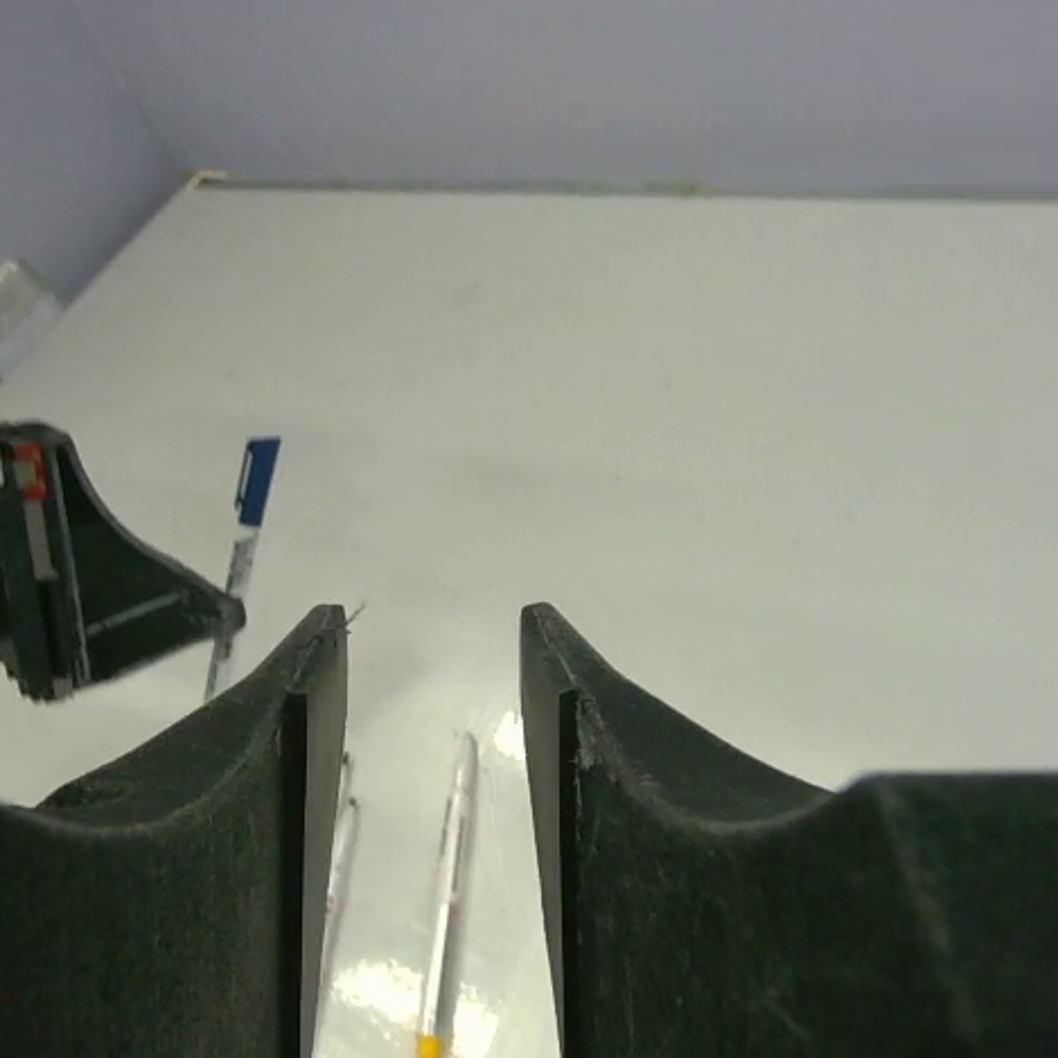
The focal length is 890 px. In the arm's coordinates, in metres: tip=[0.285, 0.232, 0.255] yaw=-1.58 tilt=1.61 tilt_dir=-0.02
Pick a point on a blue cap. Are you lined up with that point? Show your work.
Blue cap: pixel (260, 454)
Where the gripper would land if lowered vertically: (641, 983)
Gap right in the image ≈ -0.194 m
Gap up in the image ≈ 0.323 m
Image right, in the arm's axes = (cos(yaw), sin(yaw)) = (cos(-1.58), sin(-1.58)) = (-0.009, -1.000)
Image up, in the arm's axes = (-sin(yaw), cos(yaw)) = (1.000, -0.009)
Move = gap right * image right + gap up * image up = -0.194 * (-0.009, -1.000) + 0.323 * (1.000, -0.009) = (0.325, 0.191) m
Target = tip + move = (0.285, 0.232) + (0.325, 0.191) = (0.610, 0.423) m
Length of the move = sqrt(0.325^2 + 0.191^2) = 0.377 m
Lined up (within 0.02 m)? 0.377 >= 0.02, so no
